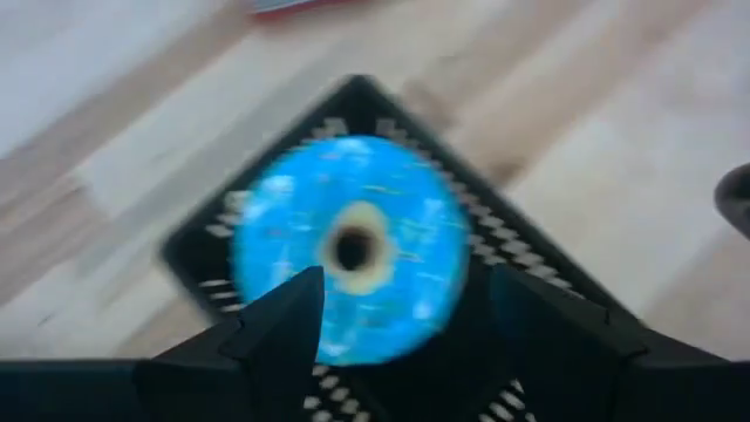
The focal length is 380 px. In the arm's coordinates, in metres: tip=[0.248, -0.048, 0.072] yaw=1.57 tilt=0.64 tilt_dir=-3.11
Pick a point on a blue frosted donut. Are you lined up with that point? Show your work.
Blue frosted donut: at (350, 245)
Where the gripper would land if it went straight down: (408, 288)
Gap right in the image: about -0.020 m
Gap up in the image: about 0.015 m
Image right, in the arm's axes = (cos(yaw), sin(yaw)) = (cos(1.57), sin(1.57)) = (0.001, 1.000)
Image up, in the arm's axes = (-sin(yaw), cos(yaw)) = (-1.000, 0.001)
Move = gap right * image right + gap up * image up = -0.020 * (0.001, 1.000) + 0.015 * (-1.000, 0.001) = (-0.015, -0.020) m
Goal = tip + move = (0.248, -0.048) + (-0.015, -0.020) = (0.233, -0.068) m
Length of the move = sqrt((-0.015)^2 + (-0.020)^2) = 0.025 m
Lined up (within 0.02 m)? 0.025 >= 0.02, so no
